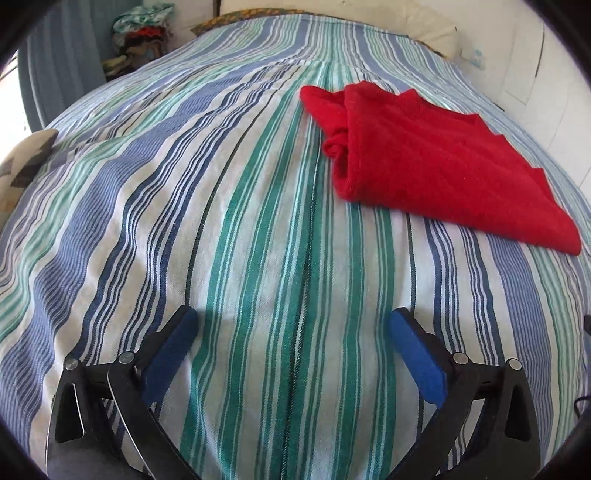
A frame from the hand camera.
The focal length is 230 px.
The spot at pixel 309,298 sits 9 centimeters from the camera.
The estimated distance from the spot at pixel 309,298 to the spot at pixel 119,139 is 26 centimeters.
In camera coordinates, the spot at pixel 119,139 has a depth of 18 centimeters.
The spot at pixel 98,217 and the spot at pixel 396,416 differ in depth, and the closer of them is the spot at pixel 396,416.
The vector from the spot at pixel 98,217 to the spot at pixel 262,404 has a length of 15 centimeters.
